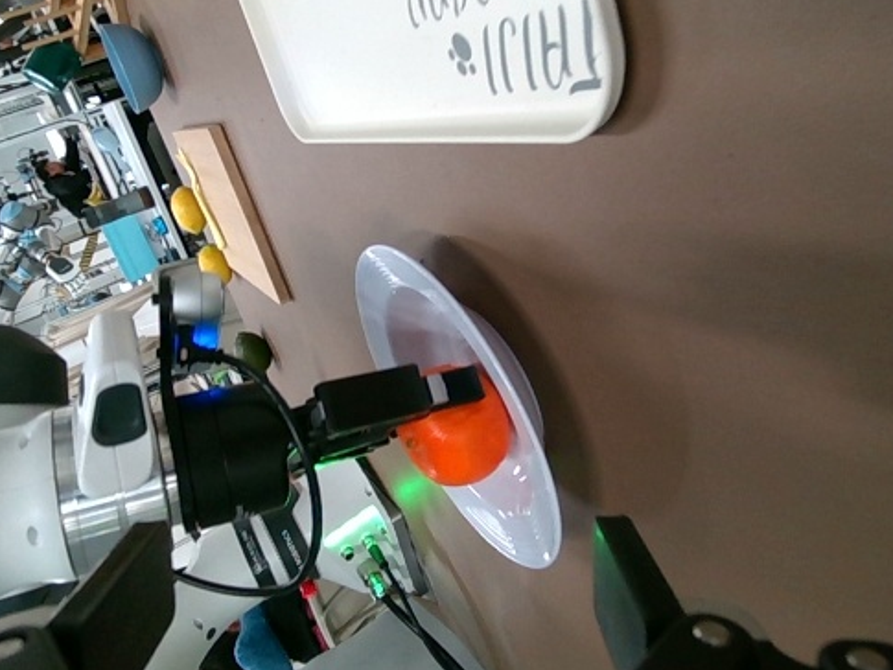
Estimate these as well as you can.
If the orange at (464, 429) were slid to the plate at (391, 293), which way would it move in the image, down or up? up
What direction should the gripper shift laterally to get farther from the orange at (464, 429)? left
